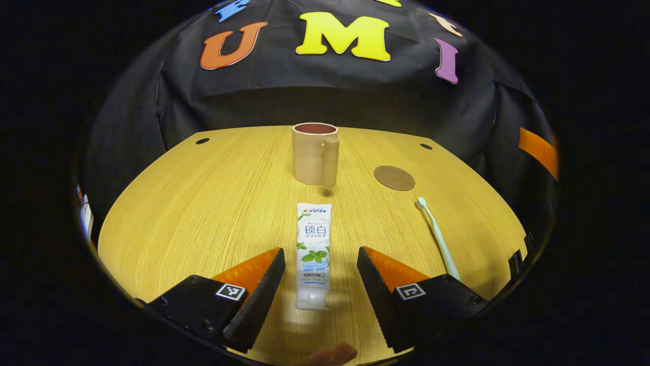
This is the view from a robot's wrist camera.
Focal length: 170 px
Given point column 245, row 167 and the tan cup at column 314, row 153, the farther one from the lens is point column 245, row 167.
The pale toothbrush at column 437, row 236 lies at roughly 17.9 centimeters from the camera.
The tan cup at column 314, row 153 and the pale toothbrush at column 437, row 236 sit about 23.2 centimeters from each other.
Of the round brown coaster at column 394, row 178 and the desk at column 213, row 203, the one in front from the camera's view is the desk.
In this image, the depth of point column 204, row 122 is roughly 51.6 centimeters.
Measured in 3D, the distance from the round brown coaster at column 394, row 178 to the desk at column 213, row 203 is 33.7 centimeters.
From the viewpoint of this photo, point column 336, row 248 is 17.8 centimeters away.
Point column 230, row 280 has a depth from the camera of 7.9 centimeters.
